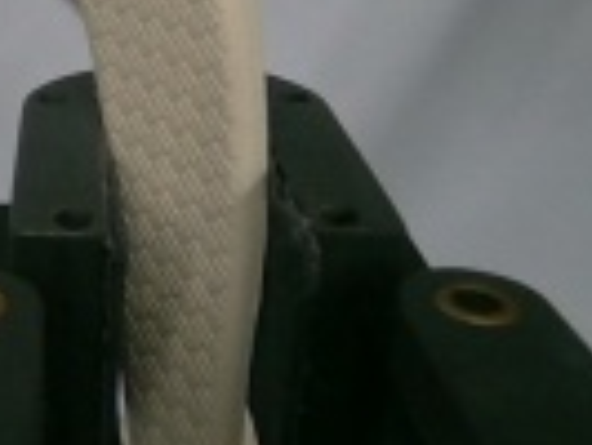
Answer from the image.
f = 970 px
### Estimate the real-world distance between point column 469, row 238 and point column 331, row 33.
About 49 millimeters

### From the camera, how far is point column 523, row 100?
About 208 millimeters

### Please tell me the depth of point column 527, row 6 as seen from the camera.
About 219 millimeters

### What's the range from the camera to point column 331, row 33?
About 204 millimeters

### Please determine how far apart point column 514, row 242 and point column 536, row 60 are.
About 43 millimeters

